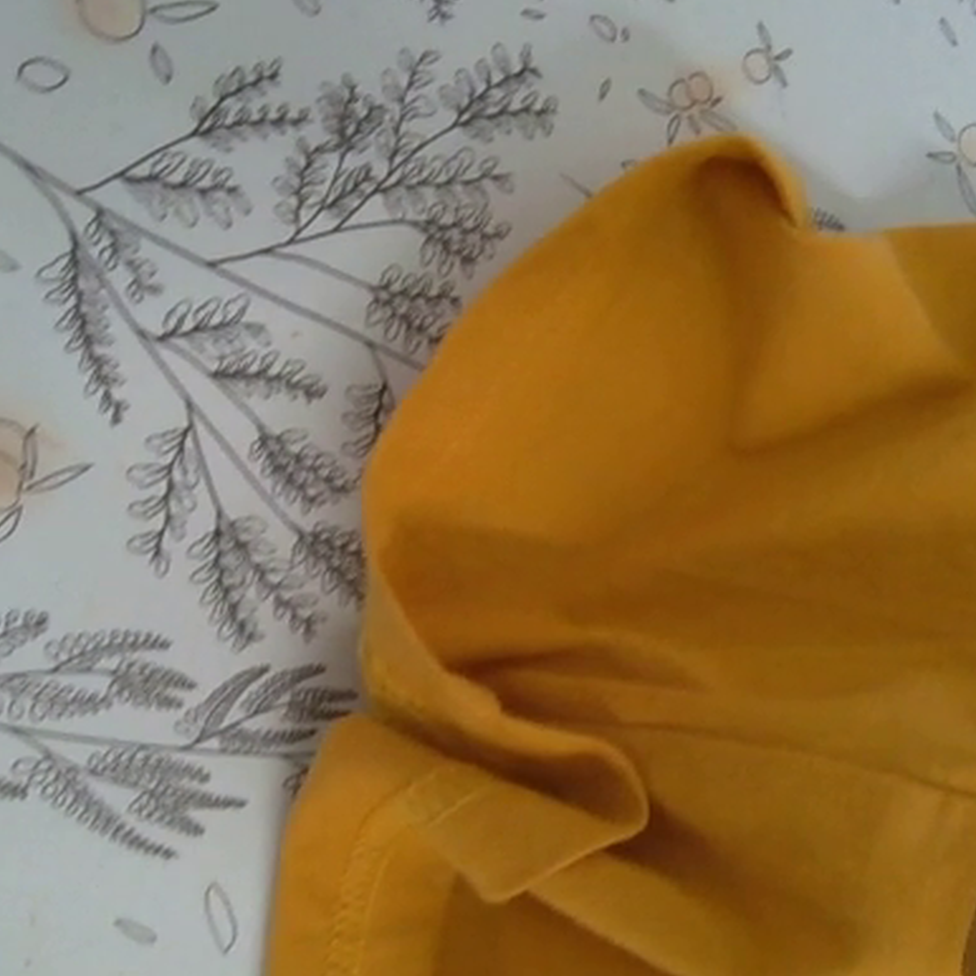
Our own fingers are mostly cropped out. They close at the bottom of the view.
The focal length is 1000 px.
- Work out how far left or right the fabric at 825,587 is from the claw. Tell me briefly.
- That's 62 millimeters right.
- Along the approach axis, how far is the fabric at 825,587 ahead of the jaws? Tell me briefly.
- 85 millimeters ahead.
